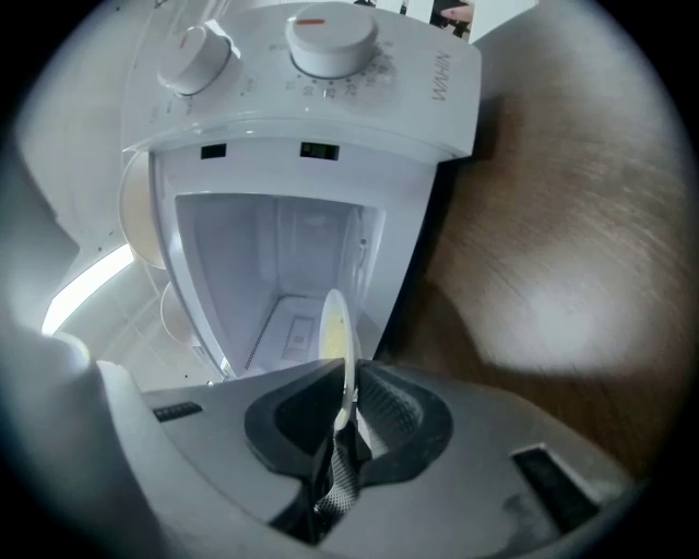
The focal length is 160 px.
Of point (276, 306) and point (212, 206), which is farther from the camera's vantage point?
point (276, 306)

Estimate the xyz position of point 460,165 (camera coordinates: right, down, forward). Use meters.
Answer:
(0.078, -0.079, 0.091)

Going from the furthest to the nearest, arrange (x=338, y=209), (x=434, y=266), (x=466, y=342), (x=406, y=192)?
1. (x=338, y=209)
2. (x=434, y=266)
3. (x=406, y=192)
4. (x=466, y=342)

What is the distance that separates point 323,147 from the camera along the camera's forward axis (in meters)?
0.088

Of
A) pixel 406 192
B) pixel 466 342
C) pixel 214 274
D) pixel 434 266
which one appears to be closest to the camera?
pixel 466 342

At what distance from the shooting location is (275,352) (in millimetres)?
298

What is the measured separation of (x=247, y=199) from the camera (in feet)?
0.694

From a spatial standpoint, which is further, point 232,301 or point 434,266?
point 232,301

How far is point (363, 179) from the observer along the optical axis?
0.322 feet

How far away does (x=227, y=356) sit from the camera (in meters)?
0.194

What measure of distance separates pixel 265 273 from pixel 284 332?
142 millimetres

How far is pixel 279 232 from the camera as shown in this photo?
1.170ft

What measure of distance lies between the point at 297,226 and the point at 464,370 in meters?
0.383

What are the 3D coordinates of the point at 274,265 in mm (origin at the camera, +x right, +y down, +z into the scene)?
(-185, -26, 381)

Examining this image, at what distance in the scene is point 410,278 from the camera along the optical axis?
157 mm

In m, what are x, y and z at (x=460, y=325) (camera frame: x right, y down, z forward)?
(0.068, 0.031, 0.089)

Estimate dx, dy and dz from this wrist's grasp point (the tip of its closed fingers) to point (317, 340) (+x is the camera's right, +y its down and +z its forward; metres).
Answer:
(-0.069, 0.092, 0.252)

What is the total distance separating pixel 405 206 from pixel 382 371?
0.355 ft

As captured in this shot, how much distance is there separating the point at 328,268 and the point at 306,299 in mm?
109

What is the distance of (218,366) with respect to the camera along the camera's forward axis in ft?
0.665

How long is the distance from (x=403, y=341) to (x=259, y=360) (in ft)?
0.845

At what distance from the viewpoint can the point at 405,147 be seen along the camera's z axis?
81mm

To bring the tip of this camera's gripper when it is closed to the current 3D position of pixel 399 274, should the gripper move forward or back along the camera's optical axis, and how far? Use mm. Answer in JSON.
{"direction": "forward", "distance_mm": 27}

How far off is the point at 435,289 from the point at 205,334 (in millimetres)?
265

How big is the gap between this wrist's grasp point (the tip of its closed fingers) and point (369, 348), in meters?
0.084

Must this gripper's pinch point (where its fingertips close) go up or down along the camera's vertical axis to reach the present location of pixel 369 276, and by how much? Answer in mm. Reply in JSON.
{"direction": "up", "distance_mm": 53}

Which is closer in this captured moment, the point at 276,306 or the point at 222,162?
the point at 222,162
